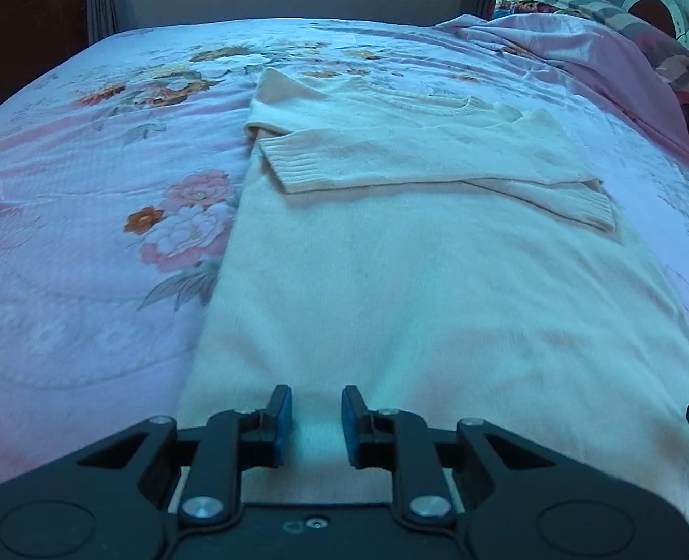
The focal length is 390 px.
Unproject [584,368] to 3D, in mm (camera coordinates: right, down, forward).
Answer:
(141, 49, 189)

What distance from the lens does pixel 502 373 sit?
7.25 inches

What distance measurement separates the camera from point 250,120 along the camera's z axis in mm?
344

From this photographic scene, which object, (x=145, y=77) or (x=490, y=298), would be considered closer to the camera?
(x=490, y=298)

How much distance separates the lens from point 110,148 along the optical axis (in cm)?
35.1

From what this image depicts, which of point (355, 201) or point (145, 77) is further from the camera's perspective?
point (145, 77)

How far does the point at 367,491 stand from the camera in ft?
0.436

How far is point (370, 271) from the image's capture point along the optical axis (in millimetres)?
230

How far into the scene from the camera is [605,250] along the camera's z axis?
0.928 ft

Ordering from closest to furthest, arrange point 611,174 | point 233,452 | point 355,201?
point 233,452 < point 355,201 < point 611,174

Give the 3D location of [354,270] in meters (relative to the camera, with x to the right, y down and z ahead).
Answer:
(0.006, -0.006, 0.229)

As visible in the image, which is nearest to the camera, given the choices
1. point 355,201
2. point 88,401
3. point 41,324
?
point 88,401

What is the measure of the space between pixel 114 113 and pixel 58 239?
0.285 m

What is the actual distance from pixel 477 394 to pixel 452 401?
1.4 centimetres

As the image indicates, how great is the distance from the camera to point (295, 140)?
320mm

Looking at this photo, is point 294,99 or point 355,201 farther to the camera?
point 294,99

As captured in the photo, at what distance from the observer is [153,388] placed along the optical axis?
0.530 feet

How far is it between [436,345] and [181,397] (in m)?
0.128

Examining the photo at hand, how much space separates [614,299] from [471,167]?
0.557ft

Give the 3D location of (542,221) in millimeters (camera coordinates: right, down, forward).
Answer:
(170, -52, 299)

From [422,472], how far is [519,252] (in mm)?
231

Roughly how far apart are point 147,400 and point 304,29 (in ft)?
3.353

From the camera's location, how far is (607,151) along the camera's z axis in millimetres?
479
